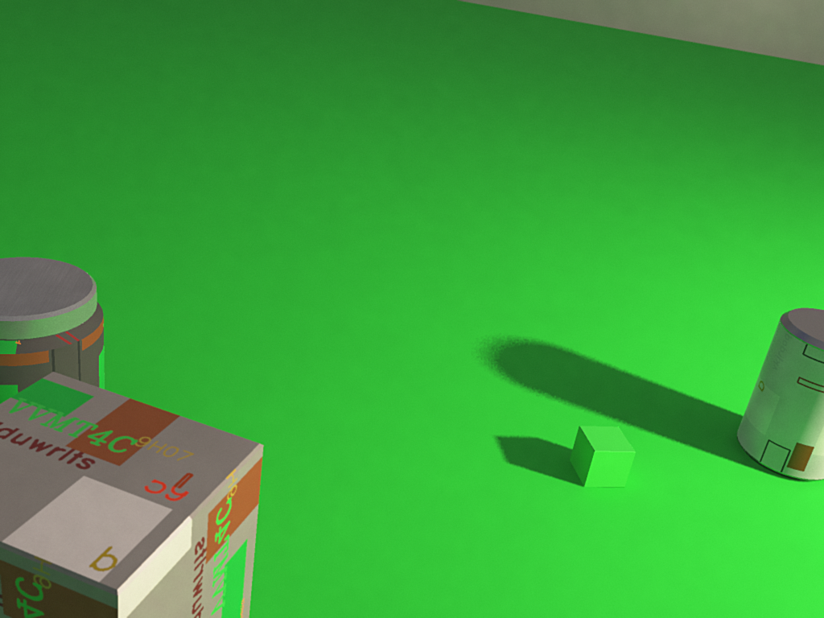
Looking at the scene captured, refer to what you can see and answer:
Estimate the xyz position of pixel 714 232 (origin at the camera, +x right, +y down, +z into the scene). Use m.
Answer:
(0.407, -0.102, 1.131)

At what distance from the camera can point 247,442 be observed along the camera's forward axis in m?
0.231

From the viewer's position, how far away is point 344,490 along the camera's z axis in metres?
0.533

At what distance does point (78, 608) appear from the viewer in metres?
0.184

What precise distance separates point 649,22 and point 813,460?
3.098 meters

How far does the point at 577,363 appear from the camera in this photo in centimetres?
73.4

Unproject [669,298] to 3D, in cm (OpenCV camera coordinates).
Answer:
(27.6, -1.2, 90.0)

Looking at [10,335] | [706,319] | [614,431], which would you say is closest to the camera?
[10,335]

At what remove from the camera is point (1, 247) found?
774mm

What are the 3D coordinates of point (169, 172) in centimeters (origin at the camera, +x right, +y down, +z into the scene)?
(-29.6, -16.7, 102.8)

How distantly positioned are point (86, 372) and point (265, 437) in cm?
13.3

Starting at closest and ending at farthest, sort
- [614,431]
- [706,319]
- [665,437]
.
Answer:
[614,431]
[665,437]
[706,319]

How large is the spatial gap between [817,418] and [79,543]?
54.1 cm

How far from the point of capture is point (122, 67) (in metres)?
1.500

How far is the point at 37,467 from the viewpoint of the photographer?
209 mm

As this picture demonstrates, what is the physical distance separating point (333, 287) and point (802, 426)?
419 mm

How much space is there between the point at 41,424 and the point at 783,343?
0.523 metres

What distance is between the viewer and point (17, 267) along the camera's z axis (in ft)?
1.630

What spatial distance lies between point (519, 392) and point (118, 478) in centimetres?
49.2

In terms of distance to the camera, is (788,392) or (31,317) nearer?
(31,317)

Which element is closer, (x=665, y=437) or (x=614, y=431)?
(x=614, y=431)

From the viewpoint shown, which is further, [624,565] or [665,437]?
[665,437]

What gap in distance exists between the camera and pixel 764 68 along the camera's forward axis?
2895 mm
